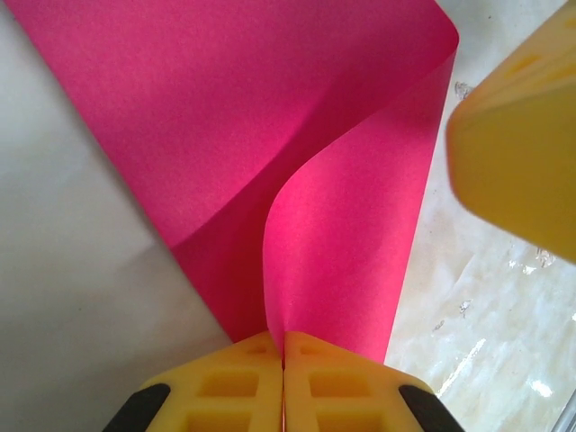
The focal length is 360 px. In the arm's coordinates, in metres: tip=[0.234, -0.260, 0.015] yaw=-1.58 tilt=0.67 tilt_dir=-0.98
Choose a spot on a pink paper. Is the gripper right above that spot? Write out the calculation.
Pink paper: at (248, 117)
Going straight down, the gripper lands at: (280, 345)
Offset right in the picture ≈ -0.011 m
Offset up in the picture ≈ 0.059 m
Picture right, in the arm's axes = (cos(yaw), sin(yaw)) = (cos(-1.58), sin(-1.58)) = (-0.009, -1.000)
Picture up, in the arm's axes = (-sin(yaw), cos(yaw)) = (1.000, -0.009)
Move = offset right × picture right + offset up × picture up = -0.011 × (-0.009, -1.000) + 0.059 × (1.000, -0.009) = (0.059, 0.010) m
New position = tip + move = (0.234, -0.260) + (0.059, 0.010) = (0.293, -0.250) m
Distance to move = √(0.059² + 0.010²) = 0.060 m
Lined up (within 0.02 m)? 0.060 ≥ 0.02, so no
